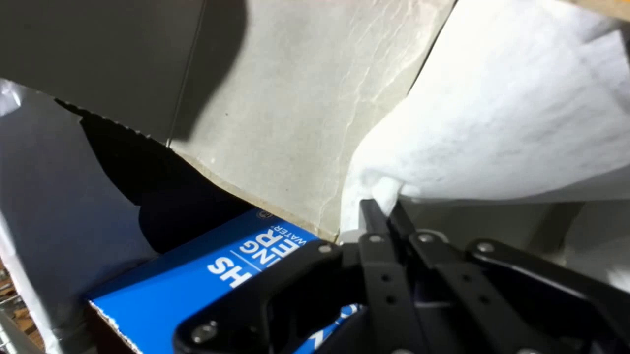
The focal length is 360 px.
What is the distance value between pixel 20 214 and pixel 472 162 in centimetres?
24.8

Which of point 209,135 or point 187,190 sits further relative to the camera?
point 187,190

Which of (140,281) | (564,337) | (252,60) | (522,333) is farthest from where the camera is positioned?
(140,281)

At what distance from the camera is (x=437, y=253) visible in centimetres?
11.7

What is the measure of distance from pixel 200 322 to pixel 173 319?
0.596 feet

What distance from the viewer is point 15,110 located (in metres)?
0.198

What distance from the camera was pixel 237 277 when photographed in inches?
11.30

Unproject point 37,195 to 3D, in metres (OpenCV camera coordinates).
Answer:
(-0.168, 0.010, 0.217)

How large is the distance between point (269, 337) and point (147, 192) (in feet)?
0.741

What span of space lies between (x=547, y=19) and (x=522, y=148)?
0.160 feet

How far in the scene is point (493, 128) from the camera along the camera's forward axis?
14.8 centimetres

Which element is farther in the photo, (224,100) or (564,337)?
(224,100)

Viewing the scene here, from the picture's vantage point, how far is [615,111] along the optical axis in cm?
13.3

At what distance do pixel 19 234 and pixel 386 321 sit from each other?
0.766 feet

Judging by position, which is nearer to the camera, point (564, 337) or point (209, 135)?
point (564, 337)

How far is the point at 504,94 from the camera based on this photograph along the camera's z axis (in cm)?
14.4

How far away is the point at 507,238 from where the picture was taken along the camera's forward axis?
0.577ft

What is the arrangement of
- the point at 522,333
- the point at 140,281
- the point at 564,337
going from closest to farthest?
1. the point at 522,333
2. the point at 564,337
3. the point at 140,281

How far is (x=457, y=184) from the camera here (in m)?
0.157

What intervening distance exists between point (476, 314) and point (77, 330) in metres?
0.284

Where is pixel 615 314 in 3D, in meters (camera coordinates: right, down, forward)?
(0.075, 0.034, 0.090)

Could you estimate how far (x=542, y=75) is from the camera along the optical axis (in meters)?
0.138

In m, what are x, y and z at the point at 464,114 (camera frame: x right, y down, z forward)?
(0.061, -0.027, 0.149)
